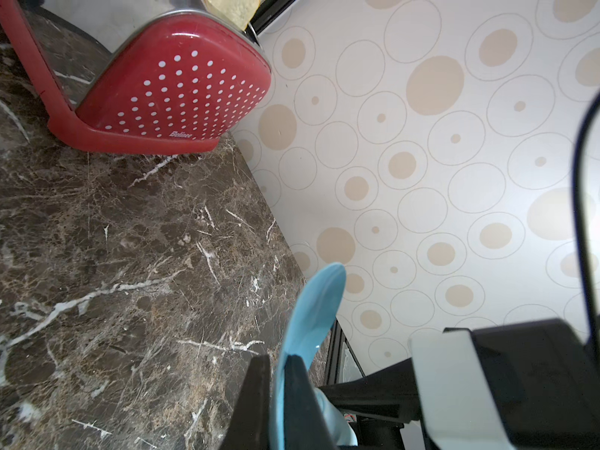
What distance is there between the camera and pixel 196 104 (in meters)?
0.303

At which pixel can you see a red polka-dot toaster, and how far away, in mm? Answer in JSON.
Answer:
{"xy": [176, 101], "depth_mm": 275}

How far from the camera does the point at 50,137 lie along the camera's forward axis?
0.238m

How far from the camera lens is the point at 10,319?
0.168 m

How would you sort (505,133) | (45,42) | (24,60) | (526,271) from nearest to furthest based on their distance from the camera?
1. (24,60)
2. (45,42)
3. (505,133)
4. (526,271)

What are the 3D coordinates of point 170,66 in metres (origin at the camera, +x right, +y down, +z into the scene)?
(-0.123, -0.141, 0.227)

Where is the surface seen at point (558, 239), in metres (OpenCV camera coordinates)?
(0.551, 0.028, 0.600)

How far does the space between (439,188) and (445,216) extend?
0.066m

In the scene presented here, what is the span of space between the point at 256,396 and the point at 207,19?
283 millimetres

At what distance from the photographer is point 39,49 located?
22.2 centimetres

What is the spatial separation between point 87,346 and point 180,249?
151 millimetres

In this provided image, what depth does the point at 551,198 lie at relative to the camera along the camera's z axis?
1.909 ft

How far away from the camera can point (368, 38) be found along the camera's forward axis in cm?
56.6

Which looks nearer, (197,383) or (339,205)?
(197,383)

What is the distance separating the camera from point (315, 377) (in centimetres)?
52.8

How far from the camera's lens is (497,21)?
20.43 inches

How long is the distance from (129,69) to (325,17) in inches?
20.24

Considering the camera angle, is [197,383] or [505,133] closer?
[197,383]
